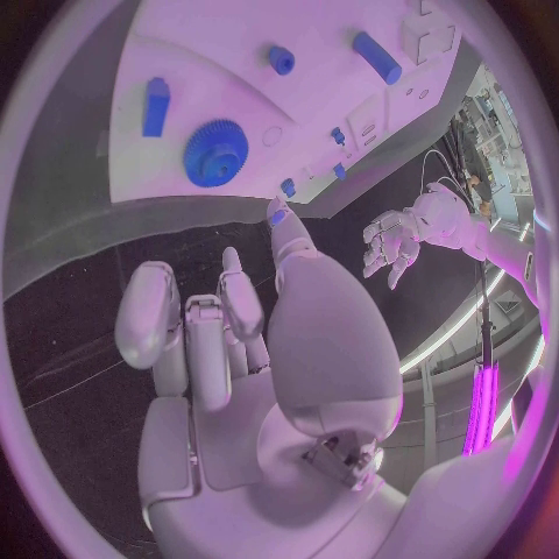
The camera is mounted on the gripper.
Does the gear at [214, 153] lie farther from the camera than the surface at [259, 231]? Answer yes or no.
No.
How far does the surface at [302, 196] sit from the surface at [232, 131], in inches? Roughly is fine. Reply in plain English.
Straight-line distance, the surface at [232, 131] to the surface at [302, 196]: 10 in.
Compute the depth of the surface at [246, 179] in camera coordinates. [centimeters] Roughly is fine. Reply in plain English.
Measured from the camera, the surface at [246, 179] is 19 cm away.
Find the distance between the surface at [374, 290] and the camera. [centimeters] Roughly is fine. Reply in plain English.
From the viewpoint of this photo, the surface at [374, 290] is 102 cm away.
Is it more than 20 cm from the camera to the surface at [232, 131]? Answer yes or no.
No.
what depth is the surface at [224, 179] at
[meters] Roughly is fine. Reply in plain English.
The depth of the surface at [224, 179] is 0.13 m.
